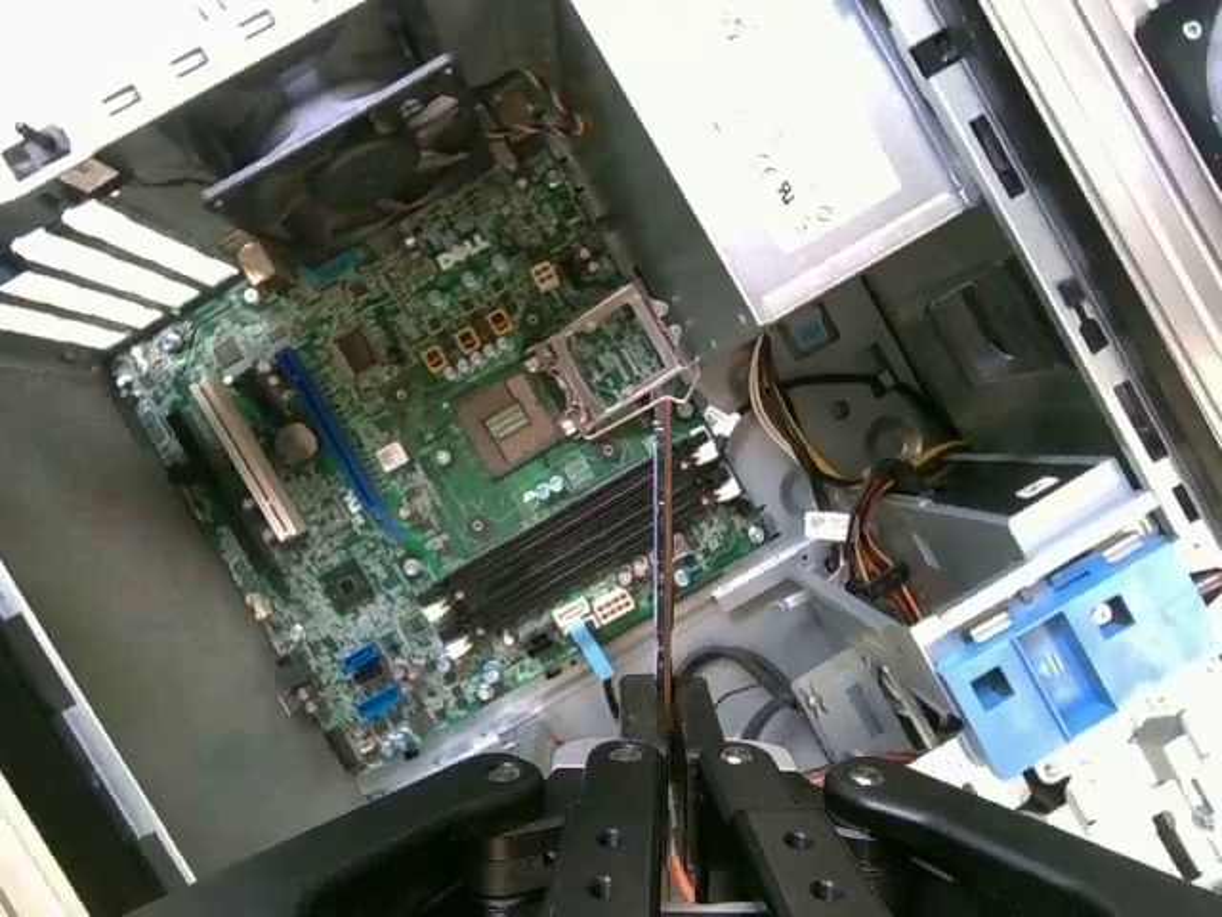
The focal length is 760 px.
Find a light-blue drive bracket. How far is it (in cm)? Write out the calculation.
Pixel: (1060, 650)
Edge pixels: (1037, 586), (1113, 714)
Apparent size = sqrt((1113 - 1037)^2 + (714 - 586)^2) = 149 px
Real size ≈ 4.4 cm
Depth = focal length * real size / apparent size = 760 * 4.4 / 149 = 22.4 cm
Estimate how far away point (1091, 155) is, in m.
0.22
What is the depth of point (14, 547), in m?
0.26
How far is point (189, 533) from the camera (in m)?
0.37
